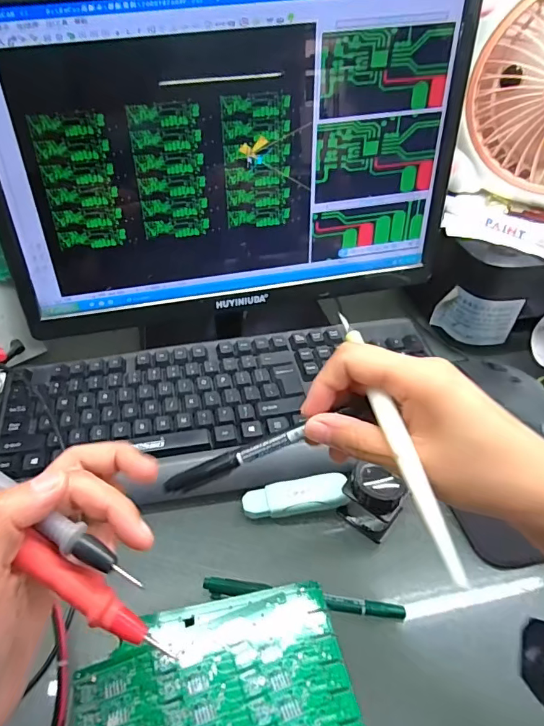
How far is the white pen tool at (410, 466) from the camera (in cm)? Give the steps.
Edge pixels: (342, 314), (465, 587)
True size across the view ≈ 15.0 cm
Size in the image = √((465 - 342)² + (587 - 314)²) = 299 px
Focal length ≈ 450 px
Distance from the camera = focal length · true size / size in the image = 450 · 15.0 / 299 = 22.6 cm
